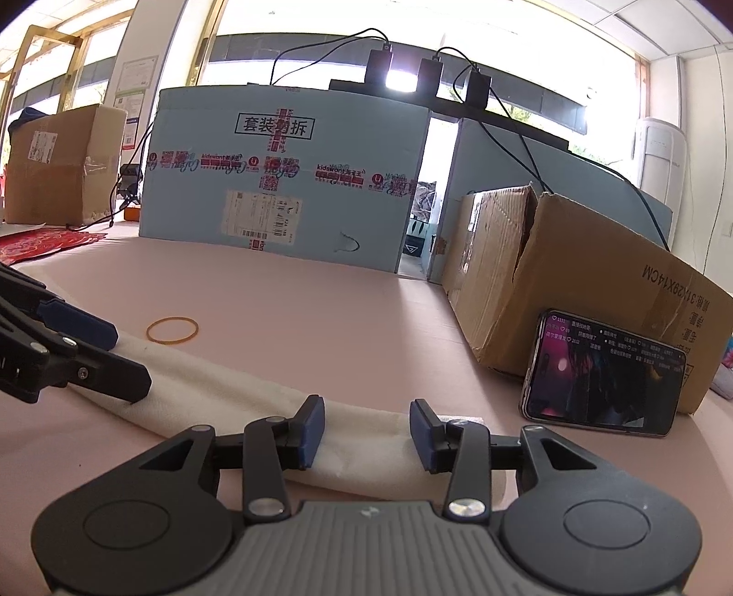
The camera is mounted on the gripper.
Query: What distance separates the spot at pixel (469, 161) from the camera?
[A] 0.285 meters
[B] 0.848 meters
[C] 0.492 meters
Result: [C] 0.492 meters
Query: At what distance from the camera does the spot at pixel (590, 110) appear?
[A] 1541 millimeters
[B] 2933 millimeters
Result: [B] 2933 millimeters
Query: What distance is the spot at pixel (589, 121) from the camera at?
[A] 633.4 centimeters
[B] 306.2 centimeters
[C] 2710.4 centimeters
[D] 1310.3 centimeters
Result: [B] 306.2 centimeters
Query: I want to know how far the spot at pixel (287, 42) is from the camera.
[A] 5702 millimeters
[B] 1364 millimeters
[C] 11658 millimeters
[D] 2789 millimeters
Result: [D] 2789 millimeters
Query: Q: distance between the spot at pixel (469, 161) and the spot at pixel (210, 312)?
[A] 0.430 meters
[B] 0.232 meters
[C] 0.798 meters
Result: [A] 0.430 meters
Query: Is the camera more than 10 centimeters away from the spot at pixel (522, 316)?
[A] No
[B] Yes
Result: [B] Yes
